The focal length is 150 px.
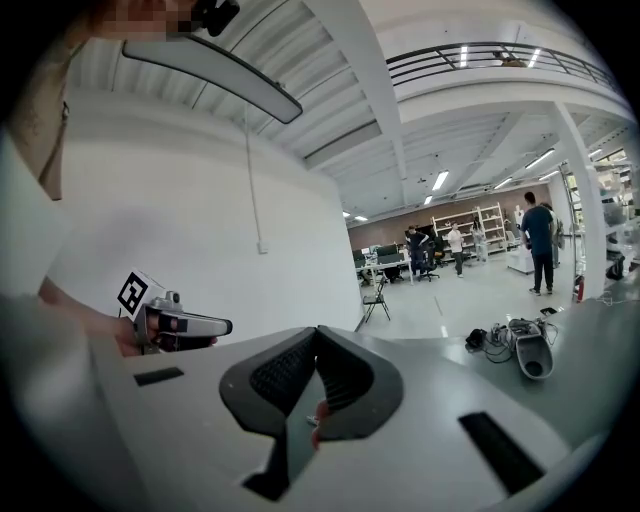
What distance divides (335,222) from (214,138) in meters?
1.97

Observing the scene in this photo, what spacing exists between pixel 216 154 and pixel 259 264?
0.97 meters

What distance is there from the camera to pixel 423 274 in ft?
14.62

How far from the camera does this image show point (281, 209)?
4.847 ft

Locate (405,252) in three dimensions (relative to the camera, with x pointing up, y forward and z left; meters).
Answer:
(0.010, 4.124, -2.497)

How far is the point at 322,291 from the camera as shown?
180.0cm

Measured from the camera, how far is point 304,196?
1860 millimetres

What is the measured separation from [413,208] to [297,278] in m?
5.13

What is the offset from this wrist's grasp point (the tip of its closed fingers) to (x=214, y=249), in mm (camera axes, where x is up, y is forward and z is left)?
(75, 765, 692)

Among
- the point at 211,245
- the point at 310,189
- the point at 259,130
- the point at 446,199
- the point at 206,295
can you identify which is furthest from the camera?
the point at 446,199

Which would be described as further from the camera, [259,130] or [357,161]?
[357,161]

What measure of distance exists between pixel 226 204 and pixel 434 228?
6.38m

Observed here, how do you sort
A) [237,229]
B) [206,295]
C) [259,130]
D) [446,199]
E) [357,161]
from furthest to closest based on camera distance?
1. [446,199]
2. [357,161]
3. [259,130]
4. [237,229]
5. [206,295]

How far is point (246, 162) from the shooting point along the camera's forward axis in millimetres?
1181

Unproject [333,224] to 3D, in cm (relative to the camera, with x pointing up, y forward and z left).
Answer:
(45.6, 238.7, -20.0)

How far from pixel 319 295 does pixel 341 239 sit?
1.15 metres

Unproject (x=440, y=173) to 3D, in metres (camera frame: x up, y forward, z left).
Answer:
(1.550, 2.287, -2.331)

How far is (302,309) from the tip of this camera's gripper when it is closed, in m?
1.45

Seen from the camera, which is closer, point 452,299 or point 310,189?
point 310,189

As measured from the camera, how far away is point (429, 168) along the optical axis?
2.75 metres

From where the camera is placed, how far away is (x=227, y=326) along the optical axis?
0.690ft

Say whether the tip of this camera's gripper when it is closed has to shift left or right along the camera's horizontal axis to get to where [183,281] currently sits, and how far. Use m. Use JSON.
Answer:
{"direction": "left", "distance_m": 0.774}

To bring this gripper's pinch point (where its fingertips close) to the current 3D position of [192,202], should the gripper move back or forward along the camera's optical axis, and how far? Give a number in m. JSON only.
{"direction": "forward", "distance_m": 0.668}

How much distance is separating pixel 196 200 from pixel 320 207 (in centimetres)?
161.0

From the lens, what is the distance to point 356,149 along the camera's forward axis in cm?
170.9

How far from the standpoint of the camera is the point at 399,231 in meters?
4.93

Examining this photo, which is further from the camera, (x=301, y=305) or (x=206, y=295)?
(x=301, y=305)
